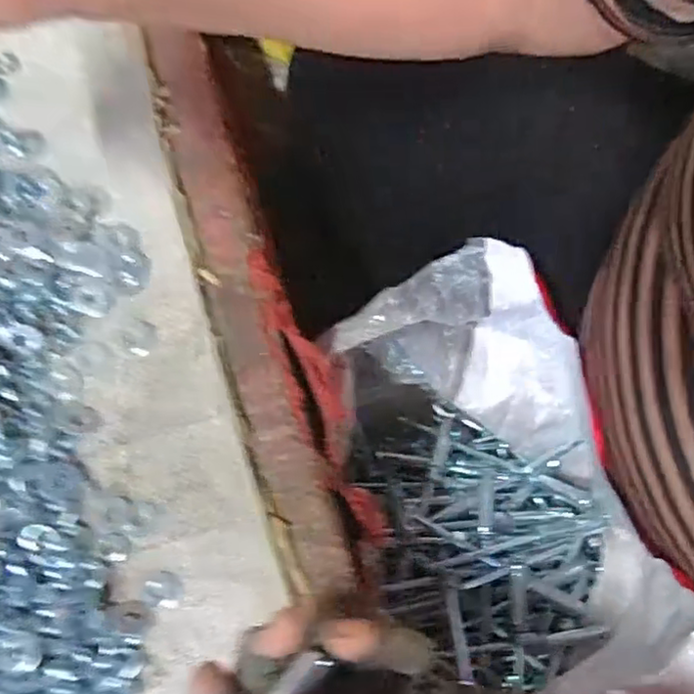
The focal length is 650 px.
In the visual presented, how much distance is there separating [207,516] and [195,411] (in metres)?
0.06

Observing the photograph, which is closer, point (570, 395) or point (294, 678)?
point (294, 678)

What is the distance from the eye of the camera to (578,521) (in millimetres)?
447

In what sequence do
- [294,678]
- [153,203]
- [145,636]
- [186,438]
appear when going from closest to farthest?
[294,678] → [145,636] → [186,438] → [153,203]

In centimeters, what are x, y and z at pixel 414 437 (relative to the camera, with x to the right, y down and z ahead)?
(6.3, 8.4, 57.1)

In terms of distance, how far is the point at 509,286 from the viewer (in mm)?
428

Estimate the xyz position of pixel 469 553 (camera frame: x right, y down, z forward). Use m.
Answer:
(0.088, 0.149, 0.438)

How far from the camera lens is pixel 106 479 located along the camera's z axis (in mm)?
363

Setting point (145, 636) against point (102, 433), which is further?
point (102, 433)

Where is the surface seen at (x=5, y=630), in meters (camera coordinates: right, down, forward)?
(-0.155, 0.136, 0.319)

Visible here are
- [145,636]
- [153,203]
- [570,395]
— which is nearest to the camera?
[145,636]

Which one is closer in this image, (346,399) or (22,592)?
(22,592)

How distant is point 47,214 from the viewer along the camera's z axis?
42.5 centimetres

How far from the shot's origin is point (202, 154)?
43.5 centimetres

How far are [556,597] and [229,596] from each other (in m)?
0.24

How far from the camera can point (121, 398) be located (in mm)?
381

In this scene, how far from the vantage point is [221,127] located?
44.6cm

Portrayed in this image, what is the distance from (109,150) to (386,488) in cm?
28.0

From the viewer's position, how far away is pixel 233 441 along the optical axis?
0.36 m

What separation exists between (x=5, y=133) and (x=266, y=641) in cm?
34.6

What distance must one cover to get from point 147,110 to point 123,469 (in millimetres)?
210

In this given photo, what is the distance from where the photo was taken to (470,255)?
42.2 cm

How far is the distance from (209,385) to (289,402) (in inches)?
1.67
